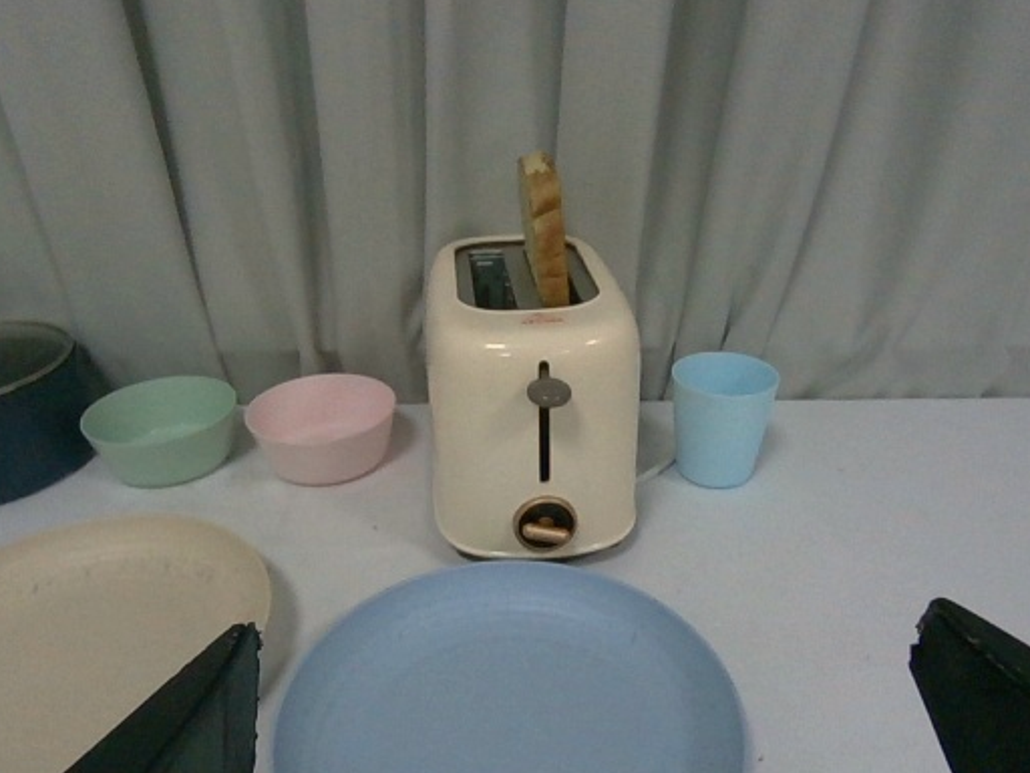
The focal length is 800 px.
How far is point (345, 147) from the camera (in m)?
0.574
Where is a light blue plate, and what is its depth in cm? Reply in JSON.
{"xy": [509, 739], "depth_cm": 39.9}
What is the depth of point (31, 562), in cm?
51.2
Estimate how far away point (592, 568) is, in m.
0.522
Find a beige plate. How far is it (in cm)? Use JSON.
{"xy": [39, 651], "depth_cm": 46.0}
